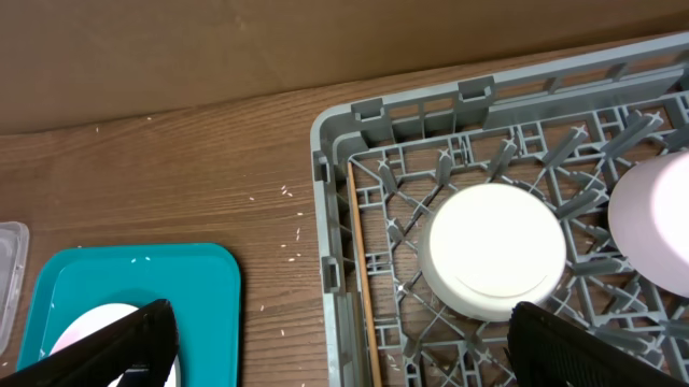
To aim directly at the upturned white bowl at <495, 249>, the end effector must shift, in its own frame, down.
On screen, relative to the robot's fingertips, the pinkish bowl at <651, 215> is higher.
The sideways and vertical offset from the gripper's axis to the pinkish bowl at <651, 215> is 22.2 cm to the right and 4.7 cm down.
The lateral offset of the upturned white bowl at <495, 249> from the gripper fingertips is 11.6 cm to the right.
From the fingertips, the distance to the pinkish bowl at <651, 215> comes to 27.1 cm.
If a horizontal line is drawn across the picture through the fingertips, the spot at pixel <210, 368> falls below it.
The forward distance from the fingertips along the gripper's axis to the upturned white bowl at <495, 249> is 15.0 cm.
